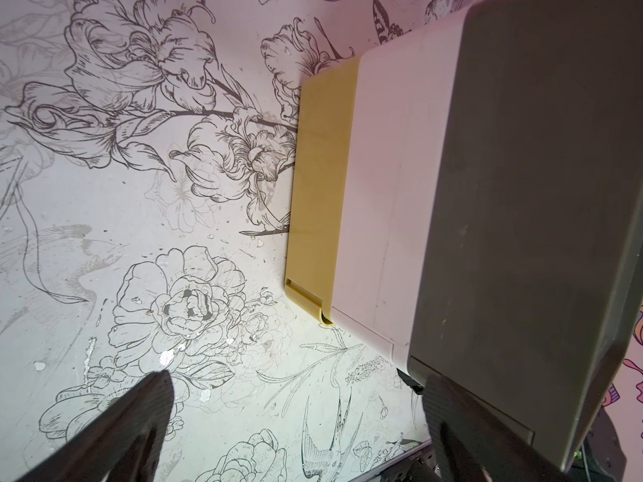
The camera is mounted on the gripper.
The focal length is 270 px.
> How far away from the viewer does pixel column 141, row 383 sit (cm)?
Pixel column 141, row 383 sits about 7.9 cm away.
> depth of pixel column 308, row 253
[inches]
Roughly 9.6 in from the viewpoint.
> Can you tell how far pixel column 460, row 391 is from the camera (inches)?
The depth is 3.6 in.
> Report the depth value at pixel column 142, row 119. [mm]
That's 178 mm.
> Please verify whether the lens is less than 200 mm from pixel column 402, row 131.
yes
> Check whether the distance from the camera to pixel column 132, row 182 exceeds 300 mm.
no
